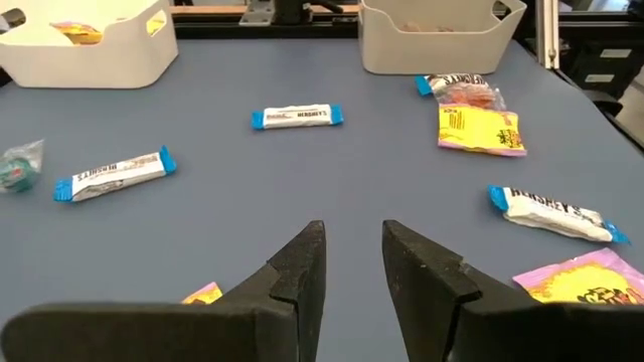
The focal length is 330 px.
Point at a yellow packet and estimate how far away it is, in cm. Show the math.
Location: (477, 130)
Opposite edges: (439, 123), (519, 135)
Span in the image = √((519 − 439)² + (135 − 123)²) = 81 px
Real span ≈ 7.5 cm
Distance = focal length × real span / span in the image = 330 × 7.5 / 81 = 30.6 cm
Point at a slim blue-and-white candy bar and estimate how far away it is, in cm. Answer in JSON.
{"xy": [146, 167], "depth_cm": 28.2}
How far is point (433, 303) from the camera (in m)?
0.068
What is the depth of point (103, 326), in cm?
3.4
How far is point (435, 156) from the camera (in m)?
0.305
